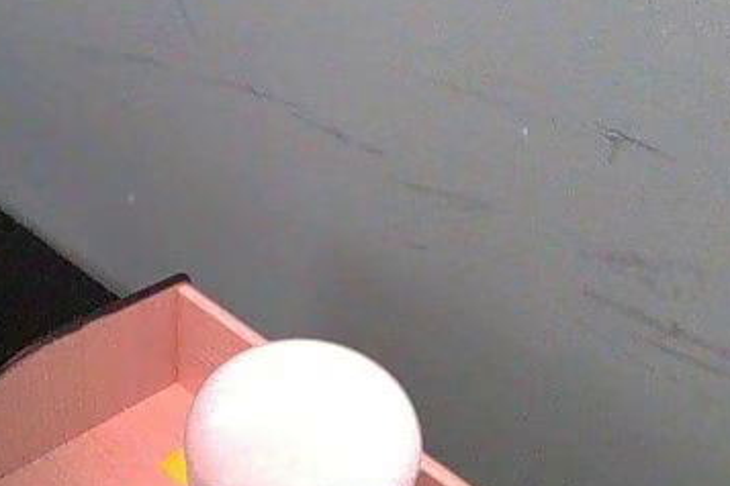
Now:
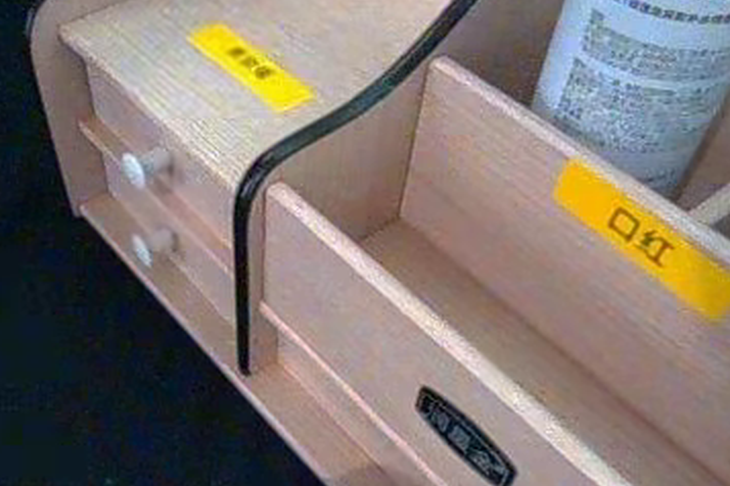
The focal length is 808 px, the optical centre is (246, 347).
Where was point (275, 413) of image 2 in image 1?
out of view
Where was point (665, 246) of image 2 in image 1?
out of view
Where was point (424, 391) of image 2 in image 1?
out of view
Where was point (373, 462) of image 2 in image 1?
out of view
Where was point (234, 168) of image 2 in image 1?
out of view
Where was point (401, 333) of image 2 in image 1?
out of view
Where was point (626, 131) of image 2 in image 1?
out of view
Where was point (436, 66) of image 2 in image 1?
out of view
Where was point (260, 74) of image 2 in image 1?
out of view
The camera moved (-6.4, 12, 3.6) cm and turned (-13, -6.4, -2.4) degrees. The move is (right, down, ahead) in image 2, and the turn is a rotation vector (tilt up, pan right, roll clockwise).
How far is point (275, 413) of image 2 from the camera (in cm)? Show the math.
Same point in image 1: out of view, so can't triangulate
Depth ~ 26.8 cm
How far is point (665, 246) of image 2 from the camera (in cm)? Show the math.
Same point in image 1: out of view, so can't triangulate
Depth ~ 18.5 cm
